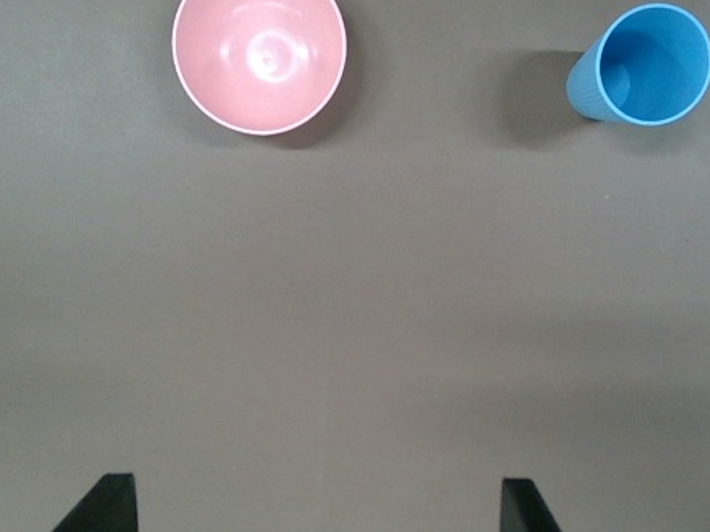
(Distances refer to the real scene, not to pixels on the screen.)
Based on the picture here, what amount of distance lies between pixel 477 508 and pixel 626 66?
42.5cm

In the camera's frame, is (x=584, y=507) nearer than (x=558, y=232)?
No

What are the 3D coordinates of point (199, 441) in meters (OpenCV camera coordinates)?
(-0.147, 0.165, 0.583)

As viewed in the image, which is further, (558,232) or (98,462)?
(98,462)

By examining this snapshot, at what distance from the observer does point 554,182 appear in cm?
54.5

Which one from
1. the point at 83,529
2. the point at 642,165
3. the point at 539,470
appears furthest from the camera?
the point at 539,470

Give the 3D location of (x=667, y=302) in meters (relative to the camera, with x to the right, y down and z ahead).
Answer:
(0.285, 0.034, 0.558)

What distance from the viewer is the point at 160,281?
0.562 metres

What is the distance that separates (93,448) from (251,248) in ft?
0.806

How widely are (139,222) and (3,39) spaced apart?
19.4cm

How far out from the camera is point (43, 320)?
570mm

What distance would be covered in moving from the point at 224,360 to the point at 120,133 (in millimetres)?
222

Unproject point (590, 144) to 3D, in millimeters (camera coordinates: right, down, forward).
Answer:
(207, -107, 540)

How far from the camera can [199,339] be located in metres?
0.569

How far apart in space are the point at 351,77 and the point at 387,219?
12.7 centimetres

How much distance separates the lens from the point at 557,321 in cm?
56.2

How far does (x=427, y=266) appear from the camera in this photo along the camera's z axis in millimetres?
557

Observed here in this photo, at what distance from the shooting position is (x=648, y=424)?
57.4cm

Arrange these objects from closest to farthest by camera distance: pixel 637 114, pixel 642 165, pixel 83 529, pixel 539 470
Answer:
1. pixel 83 529
2. pixel 637 114
3. pixel 642 165
4. pixel 539 470

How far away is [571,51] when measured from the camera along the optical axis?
52.9cm

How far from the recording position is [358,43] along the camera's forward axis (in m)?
0.531

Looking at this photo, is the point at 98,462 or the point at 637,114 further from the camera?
the point at 98,462

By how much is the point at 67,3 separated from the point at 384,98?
28.3 cm
